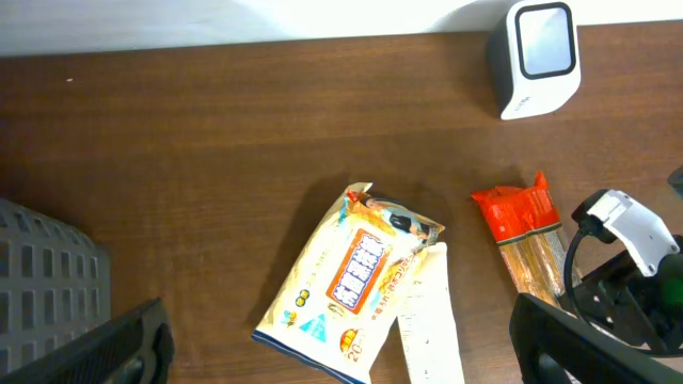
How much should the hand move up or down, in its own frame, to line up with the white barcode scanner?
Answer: 4.8 cm up.
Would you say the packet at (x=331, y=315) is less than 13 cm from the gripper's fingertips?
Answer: No.
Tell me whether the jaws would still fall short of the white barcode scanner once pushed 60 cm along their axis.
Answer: No.
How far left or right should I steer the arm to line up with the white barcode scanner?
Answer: 22.1 cm to the right.
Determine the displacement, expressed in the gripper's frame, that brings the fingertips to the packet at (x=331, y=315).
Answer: 1.3 cm to the left, 20.7 cm down, 20.3 cm forward.
